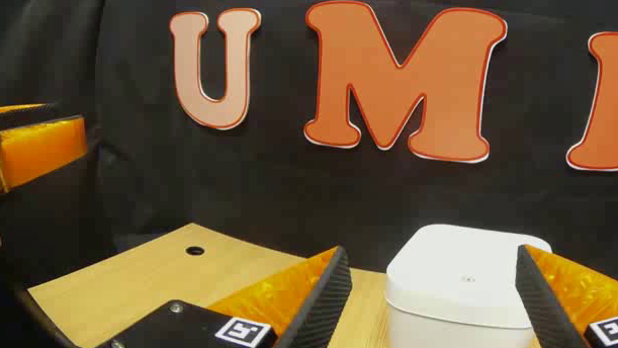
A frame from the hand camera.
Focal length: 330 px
**Question:** How far does pixel (566, 69) lie from the point of view of this shot (mm)? Number only.
**Answer:** 368

**Question:** How far does pixel (552, 84) lie from the point of view of this shot (mm)? Number only.
**Answer:** 391

**Question:** How far does pixel (613, 47) lie from the point of view of this shot (mm)? Number only.
**Answer:** 306

